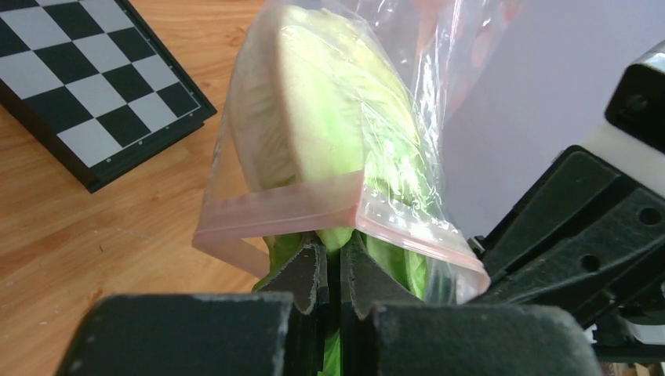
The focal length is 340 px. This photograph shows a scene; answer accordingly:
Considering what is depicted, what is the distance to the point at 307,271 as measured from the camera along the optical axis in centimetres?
9.1

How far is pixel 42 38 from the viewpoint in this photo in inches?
11.92

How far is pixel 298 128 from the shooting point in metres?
0.11

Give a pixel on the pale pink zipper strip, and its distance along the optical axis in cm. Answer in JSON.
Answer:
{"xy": [282, 207], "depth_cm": 10.8}

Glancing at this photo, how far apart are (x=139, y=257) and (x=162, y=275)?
0.097 ft

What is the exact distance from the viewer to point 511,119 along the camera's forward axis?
23.61 inches

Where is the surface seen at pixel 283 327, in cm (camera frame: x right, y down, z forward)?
(-0.5, 1.3, 3.2)

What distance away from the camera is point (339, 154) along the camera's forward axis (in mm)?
110

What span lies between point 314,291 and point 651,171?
7.17 inches

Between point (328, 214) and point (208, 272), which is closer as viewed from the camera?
point (328, 214)

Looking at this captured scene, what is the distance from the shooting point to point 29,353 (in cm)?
26.2

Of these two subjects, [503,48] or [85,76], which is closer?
[85,76]

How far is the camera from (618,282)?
6.81 inches

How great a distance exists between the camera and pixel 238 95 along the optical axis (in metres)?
0.11

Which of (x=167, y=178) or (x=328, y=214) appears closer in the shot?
(x=328, y=214)

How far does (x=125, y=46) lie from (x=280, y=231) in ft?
1.19

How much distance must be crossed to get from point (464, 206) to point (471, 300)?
597 millimetres

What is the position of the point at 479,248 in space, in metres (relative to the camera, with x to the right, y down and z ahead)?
(0.088, 0.036, 0.212)
